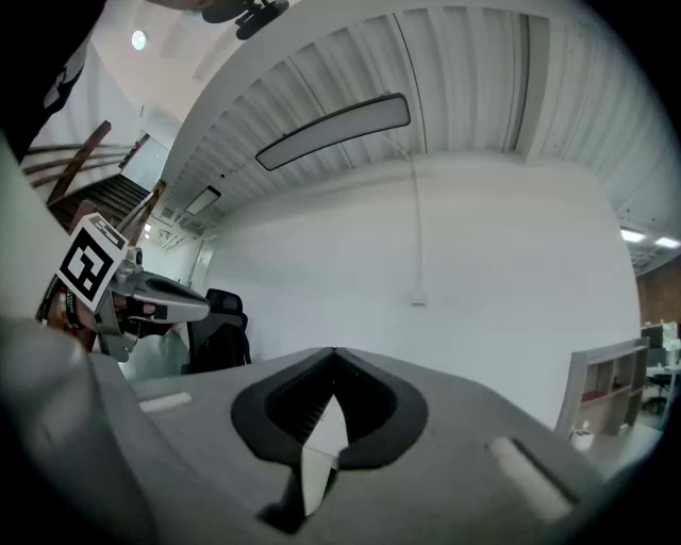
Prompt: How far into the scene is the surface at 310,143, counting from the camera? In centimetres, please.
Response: 93.0 centimetres

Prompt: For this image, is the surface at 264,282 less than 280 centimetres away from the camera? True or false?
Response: true

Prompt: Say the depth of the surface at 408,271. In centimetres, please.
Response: 90.7 centimetres

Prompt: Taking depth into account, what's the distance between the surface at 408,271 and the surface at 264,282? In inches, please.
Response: 49.3 inches

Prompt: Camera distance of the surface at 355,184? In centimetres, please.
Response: 133.5 centimetres

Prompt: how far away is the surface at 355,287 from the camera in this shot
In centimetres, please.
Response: 102.9 centimetres

